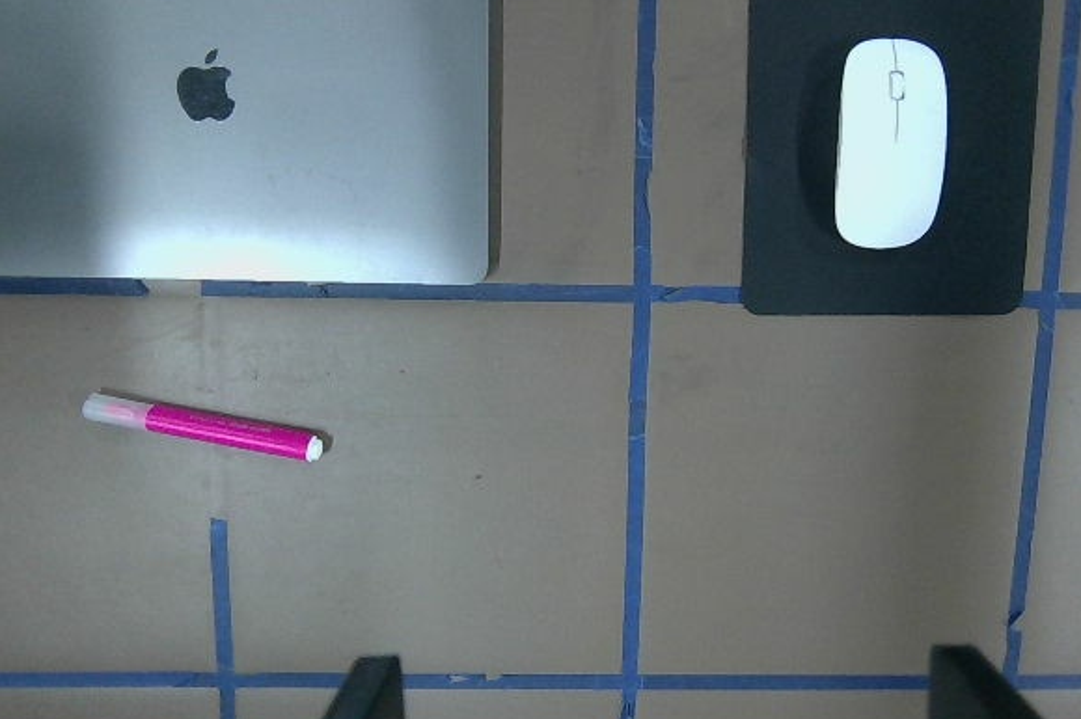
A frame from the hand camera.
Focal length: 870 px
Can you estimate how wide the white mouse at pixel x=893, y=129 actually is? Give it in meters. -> 0.058
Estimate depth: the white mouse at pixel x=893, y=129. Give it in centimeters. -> 46.5
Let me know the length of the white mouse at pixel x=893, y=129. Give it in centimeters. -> 11.3
